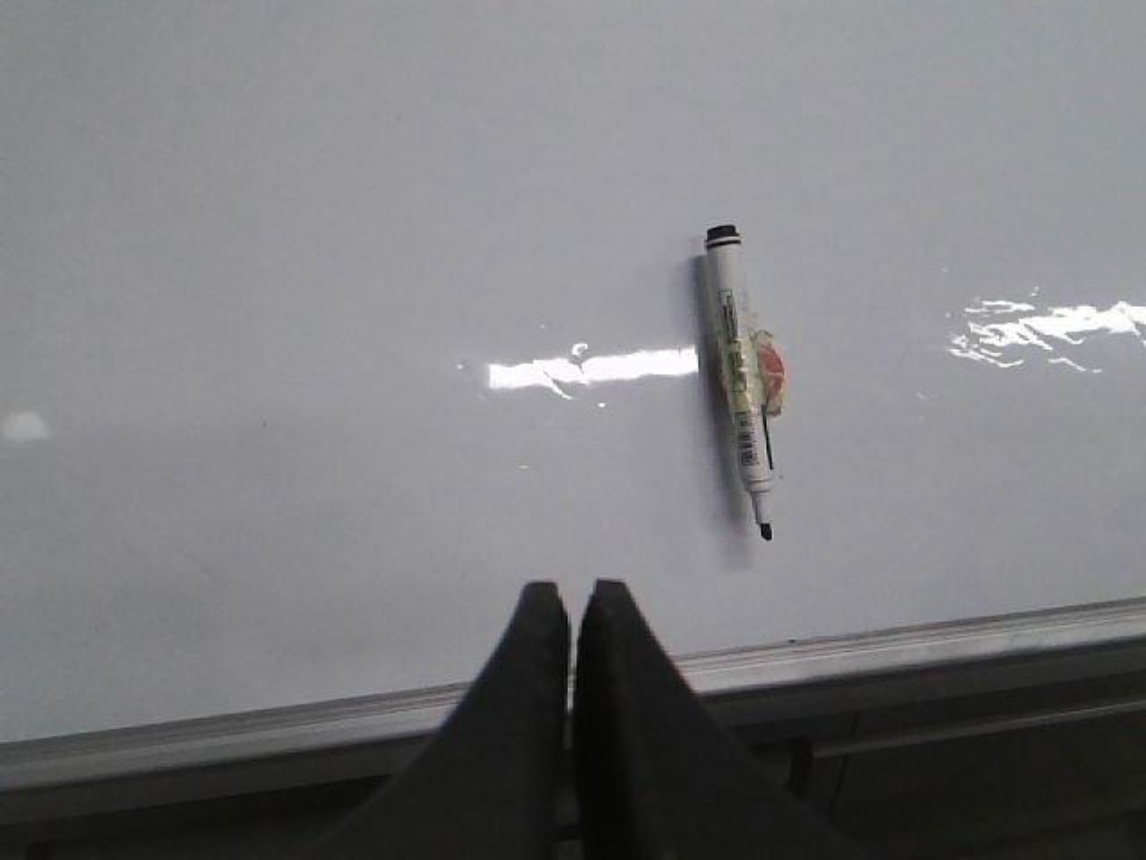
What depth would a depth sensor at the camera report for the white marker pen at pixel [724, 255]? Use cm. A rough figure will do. 38 cm.
